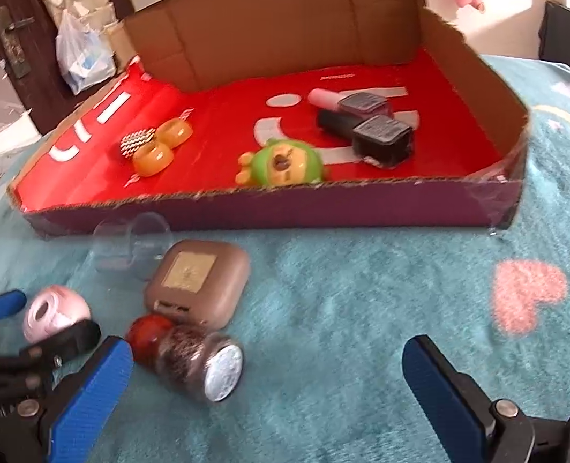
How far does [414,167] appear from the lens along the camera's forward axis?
19.8 cm

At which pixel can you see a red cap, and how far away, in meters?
(149, 338), 0.129 meters

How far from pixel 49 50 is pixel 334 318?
118.1 cm

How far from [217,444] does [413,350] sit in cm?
8.5

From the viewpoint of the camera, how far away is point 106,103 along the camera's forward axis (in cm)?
32.0

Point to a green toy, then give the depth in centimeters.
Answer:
(284, 165), 17.4 centimeters

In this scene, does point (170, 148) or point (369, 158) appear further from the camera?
point (170, 148)

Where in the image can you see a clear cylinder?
(129, 243)

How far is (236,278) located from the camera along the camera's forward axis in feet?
0.511

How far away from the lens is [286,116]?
0.930 feet

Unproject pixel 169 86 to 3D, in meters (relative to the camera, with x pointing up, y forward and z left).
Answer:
(0.195, 0.387, 0.150)

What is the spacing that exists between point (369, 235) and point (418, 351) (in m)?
0.086

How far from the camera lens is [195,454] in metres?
0.109

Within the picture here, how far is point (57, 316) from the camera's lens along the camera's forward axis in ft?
0.493

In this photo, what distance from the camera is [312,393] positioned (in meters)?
0.121

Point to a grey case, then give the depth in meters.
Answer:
(199, 283), 0.151 meters

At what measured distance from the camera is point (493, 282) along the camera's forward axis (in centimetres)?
13.5

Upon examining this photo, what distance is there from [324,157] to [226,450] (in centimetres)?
18.9

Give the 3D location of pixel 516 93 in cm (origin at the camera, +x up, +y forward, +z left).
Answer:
(6.4, 11.3, -10.6)

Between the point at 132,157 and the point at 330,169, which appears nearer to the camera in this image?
the point at 330,169

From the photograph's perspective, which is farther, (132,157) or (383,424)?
(132,157)
